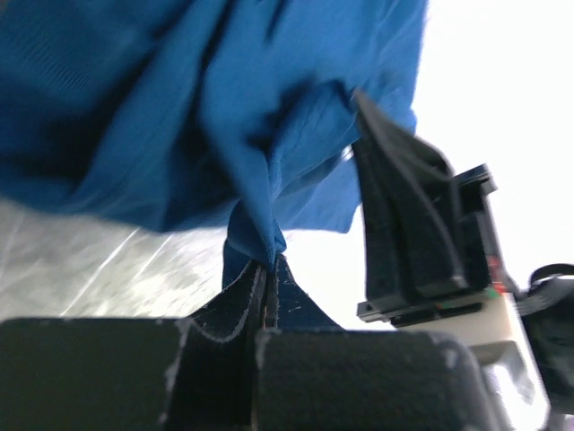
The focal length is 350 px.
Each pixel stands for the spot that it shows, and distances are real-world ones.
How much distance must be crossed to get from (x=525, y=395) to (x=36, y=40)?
0.200 meters

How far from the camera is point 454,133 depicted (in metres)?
0.872

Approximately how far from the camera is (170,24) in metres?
0.103

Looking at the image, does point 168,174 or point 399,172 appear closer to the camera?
point 168,174

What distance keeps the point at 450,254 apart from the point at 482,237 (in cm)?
2.3

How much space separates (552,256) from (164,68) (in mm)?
956

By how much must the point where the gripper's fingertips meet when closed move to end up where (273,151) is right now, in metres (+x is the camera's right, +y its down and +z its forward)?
(-0.001, -0.055, 0.049)

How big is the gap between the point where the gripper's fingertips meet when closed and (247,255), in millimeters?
14

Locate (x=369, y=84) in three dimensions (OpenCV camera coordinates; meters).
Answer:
(0.071, -0.113, 0.296)

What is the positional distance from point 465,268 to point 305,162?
115 mm

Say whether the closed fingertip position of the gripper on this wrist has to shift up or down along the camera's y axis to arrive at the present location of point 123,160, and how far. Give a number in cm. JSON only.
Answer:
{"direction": "up", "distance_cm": 3.4}

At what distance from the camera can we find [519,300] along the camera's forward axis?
21.2 cm

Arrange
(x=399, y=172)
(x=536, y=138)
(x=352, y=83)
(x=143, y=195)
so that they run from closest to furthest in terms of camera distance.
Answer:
(x=143, y=195)
(x=399, y=172)
(x=352, y=83)
(x=536, y=138)

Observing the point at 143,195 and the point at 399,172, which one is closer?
the point at 143,195

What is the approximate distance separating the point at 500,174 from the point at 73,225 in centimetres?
92.5

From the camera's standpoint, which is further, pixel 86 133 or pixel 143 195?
pixel 143 195

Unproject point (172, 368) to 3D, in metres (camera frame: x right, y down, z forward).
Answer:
(-0.011, 0.015, 0.035)

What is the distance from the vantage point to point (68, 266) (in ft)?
0.470

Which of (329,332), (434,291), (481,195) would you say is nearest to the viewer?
(329,332)

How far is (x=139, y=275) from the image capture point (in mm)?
192

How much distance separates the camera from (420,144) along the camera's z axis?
0.221 m

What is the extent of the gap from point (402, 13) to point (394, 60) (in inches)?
2.32

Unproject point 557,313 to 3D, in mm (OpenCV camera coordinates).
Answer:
(153, 54, 196)

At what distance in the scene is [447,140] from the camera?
0.878m

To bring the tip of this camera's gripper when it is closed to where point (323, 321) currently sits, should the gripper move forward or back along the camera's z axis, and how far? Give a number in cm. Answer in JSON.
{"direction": "back", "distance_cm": 6.6}

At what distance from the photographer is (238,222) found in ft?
0.504

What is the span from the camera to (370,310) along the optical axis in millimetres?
202
